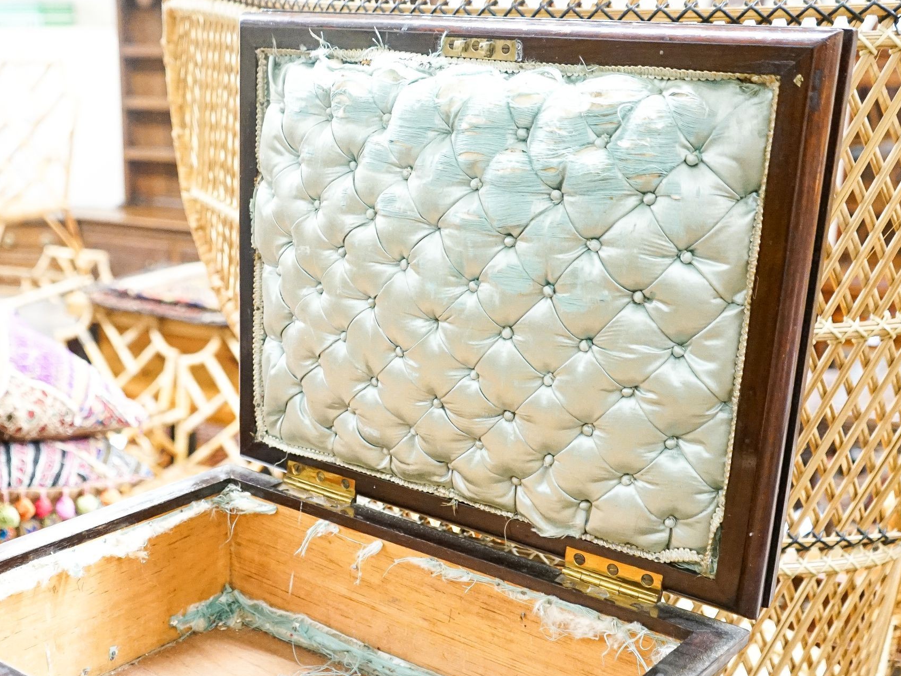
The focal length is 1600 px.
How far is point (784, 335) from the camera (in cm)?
73.3
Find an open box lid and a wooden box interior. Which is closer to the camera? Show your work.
Open box lid: at (542, 278), depth ≈ 79.9 cm
Wooden box interior: at (251, 668), depth ≈ 95.5 cm
Compare the depths: 79.9 < 95.5
Closer to the camera: open box lid
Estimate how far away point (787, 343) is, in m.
0.734
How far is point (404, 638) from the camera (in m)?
0.938
